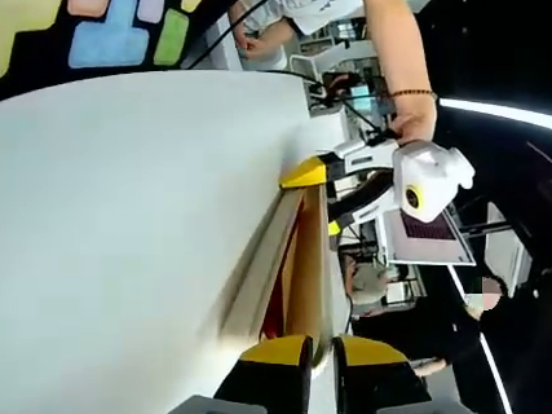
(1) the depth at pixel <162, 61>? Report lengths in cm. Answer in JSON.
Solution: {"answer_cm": 14.7}
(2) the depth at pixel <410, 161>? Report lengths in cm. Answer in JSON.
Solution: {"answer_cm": 24.8}
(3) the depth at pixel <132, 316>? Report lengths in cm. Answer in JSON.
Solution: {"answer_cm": 8.5}
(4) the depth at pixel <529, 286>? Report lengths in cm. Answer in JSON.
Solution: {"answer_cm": 198.1}
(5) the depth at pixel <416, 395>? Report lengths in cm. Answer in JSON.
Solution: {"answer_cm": 5.7}
